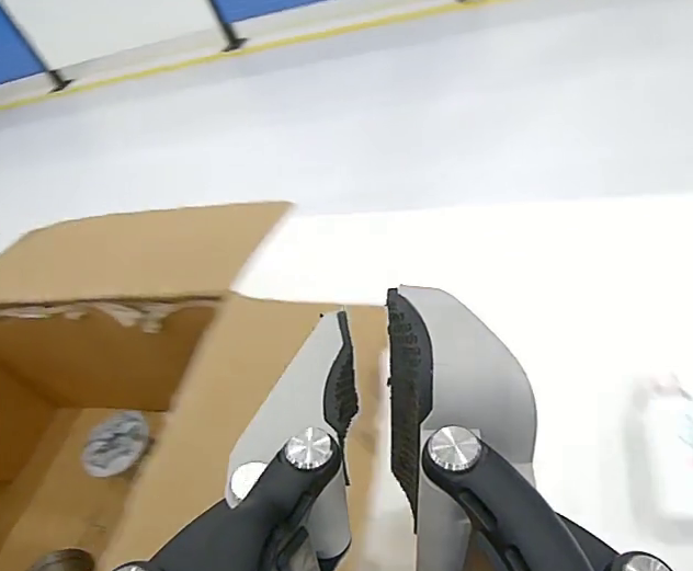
Question: Tell which is farther away: the spot at pixel (637, 49) or the spot at pixel (446, 559). Answer in a sentence.
Answer: The spot at pixel (637, 49) is the farther one.

Question: For the spot at pixel (200, 240) and the spot at pixel (421, 141), whose distance to the camera is larger? Answer in a sentence.
Answer: My answer is the spot at pixel (421, 141).

Question: What's the length of the vector from the spot at pixel (288, 70) to the spot at pixel (200, 240)? Answer in a sentence.
Answer: They're about 264cm apart.

Question: Say whether the spot at pixel (288, 70) sits closer to the lens than the spot at pixel (672, 7) does. Write 1 for yes and 0 for no.
Answer: 0

Question: Can you tell how far the spot at pixel (524, 99) is from the camera? Tell me briefly.
Answer: 194cm from the camera.

